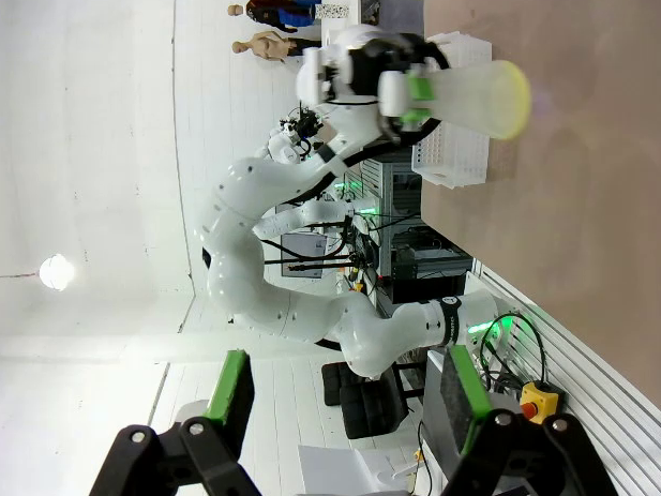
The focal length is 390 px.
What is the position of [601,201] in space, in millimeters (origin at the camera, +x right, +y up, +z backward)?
(339, 59, -401)

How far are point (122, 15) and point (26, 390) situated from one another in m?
4.070

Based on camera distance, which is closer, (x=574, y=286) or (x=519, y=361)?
(x=574, y=286)

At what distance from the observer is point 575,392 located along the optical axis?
60.2cm

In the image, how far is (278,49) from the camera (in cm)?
396.2

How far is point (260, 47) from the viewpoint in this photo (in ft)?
12.861

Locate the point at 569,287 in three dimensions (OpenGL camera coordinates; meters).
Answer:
(0.334, -0.054, -0.470)

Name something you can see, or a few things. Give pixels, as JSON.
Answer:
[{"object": "distant flask", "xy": [476, 98]}]

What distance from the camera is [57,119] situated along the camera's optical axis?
361.1 cm

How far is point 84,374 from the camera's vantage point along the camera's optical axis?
9.468 feet

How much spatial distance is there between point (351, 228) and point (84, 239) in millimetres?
3678

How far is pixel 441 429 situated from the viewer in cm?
107.6

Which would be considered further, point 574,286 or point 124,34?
point 124,34

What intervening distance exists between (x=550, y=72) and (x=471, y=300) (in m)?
0.575

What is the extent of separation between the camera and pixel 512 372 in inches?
32.36

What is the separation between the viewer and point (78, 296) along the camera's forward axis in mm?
4186

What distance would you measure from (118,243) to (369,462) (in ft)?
13.332

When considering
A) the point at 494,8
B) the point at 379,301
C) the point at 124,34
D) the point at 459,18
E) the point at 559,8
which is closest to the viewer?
the point at 559,8
